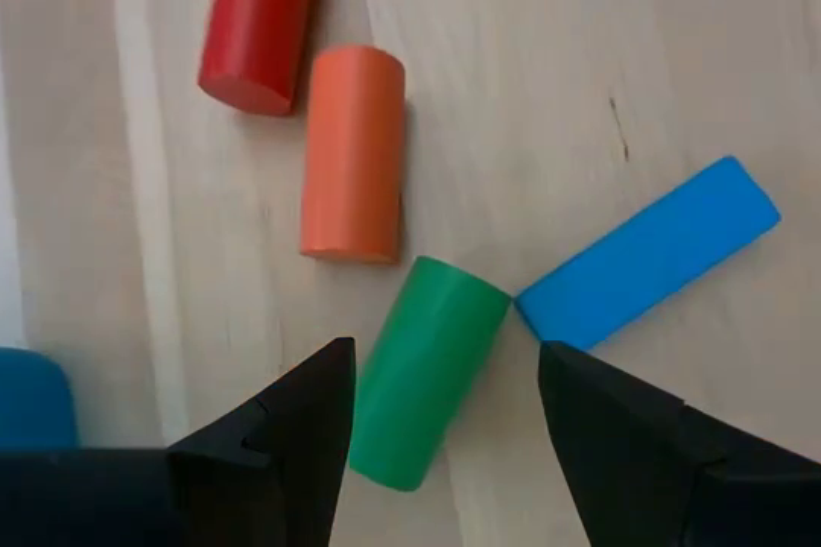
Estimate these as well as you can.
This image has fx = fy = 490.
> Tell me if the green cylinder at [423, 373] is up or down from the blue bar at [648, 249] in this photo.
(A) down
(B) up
(A) down
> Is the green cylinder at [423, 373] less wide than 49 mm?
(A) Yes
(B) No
(A) Yes
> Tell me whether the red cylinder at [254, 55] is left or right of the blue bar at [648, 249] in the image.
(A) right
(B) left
(B) left
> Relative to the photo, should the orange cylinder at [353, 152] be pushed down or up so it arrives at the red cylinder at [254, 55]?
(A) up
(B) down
(A) up
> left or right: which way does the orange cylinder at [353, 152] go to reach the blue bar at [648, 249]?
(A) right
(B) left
(A) right
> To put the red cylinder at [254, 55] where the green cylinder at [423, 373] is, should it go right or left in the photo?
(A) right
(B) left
(A) right
